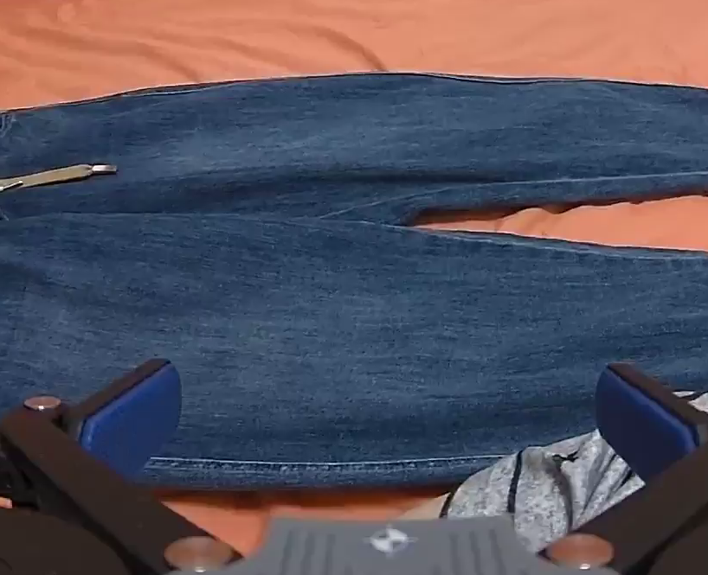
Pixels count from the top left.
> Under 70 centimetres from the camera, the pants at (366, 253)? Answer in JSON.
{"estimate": true}
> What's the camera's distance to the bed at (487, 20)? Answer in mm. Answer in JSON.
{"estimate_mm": 735}
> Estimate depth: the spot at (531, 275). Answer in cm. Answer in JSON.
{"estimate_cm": 45.5}
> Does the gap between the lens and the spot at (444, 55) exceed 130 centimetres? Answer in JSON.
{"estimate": false}
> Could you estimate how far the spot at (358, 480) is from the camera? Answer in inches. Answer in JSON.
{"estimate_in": 13.4}
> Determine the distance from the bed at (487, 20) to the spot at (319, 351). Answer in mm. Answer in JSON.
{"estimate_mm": 523}
